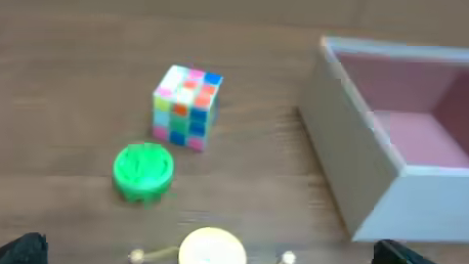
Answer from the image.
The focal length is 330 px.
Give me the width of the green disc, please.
4.9 cm
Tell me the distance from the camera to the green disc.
28.7 cm
